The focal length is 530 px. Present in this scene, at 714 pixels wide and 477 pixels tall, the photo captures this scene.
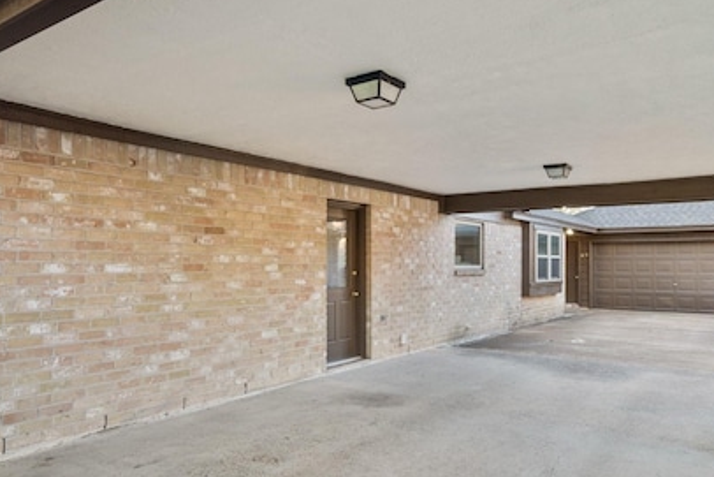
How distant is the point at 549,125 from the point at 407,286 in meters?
4.17

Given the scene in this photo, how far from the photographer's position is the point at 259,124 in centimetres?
461

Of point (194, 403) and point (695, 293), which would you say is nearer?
point (194, 403)

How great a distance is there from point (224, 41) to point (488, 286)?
8440 millimetres

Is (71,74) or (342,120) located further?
(342,120)

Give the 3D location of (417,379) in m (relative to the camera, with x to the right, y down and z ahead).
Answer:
(0.75, 1.71, 6.32)

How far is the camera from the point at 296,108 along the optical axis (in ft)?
13.5

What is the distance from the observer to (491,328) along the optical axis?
10.4m

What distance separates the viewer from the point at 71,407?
434 cm

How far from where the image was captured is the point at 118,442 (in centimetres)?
423

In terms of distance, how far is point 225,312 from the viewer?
18.1 ft

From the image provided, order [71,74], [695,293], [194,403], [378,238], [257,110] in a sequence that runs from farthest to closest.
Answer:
1. [695,293]
2. [378,238]
3. [194,403]
4. [257,110]
5. [71,74]

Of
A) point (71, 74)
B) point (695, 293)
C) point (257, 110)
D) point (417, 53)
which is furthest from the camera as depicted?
point (695, 293)

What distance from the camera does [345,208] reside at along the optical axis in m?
7.35

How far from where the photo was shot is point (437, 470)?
349 centimetres

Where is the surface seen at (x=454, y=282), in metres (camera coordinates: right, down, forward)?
(1.77, 0.80, 9.32)

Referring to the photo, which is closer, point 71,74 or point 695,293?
point 71,74

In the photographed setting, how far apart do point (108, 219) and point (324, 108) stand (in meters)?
2.10

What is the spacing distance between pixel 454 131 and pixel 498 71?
1435 millimetres

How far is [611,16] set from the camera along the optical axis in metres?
2.44

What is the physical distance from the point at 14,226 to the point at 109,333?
109 centimetres

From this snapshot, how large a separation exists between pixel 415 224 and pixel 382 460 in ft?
16.4

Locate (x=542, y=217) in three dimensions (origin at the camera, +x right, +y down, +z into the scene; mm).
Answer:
(4455, -490, 12349)
